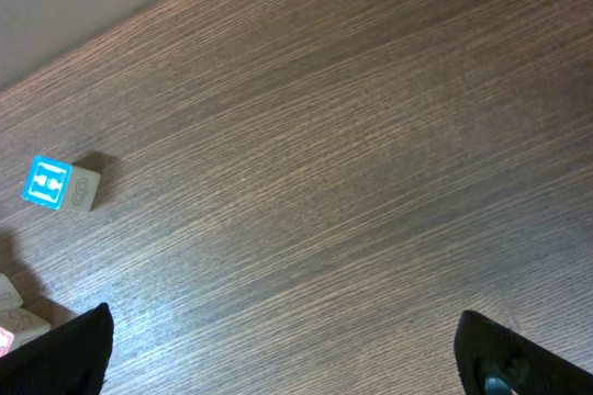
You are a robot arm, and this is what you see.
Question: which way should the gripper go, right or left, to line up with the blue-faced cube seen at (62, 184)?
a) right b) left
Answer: b

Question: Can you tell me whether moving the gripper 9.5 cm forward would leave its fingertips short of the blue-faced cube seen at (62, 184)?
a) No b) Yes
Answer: b

